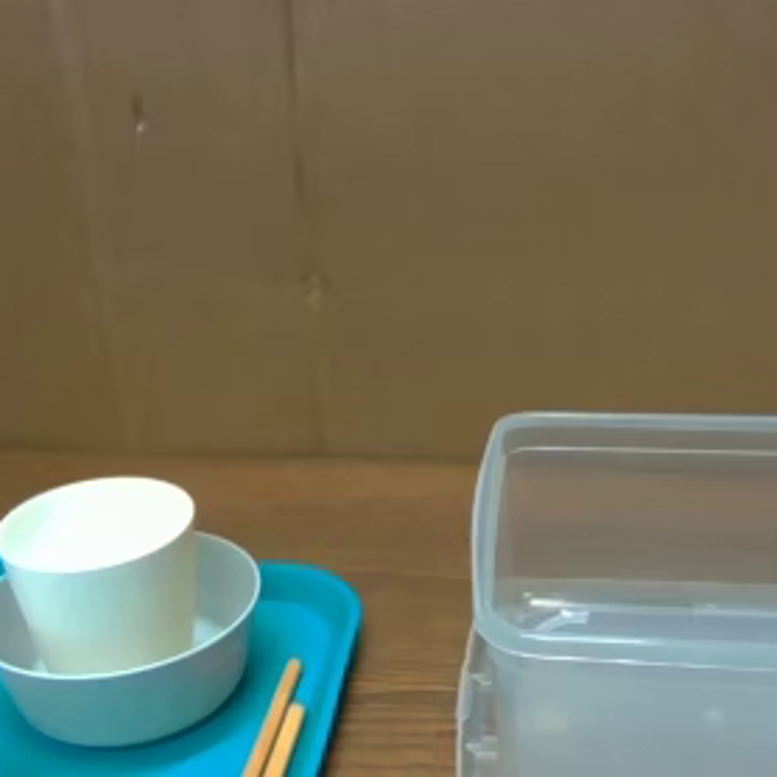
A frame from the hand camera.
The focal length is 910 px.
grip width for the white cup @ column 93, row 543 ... 68 millimetres.
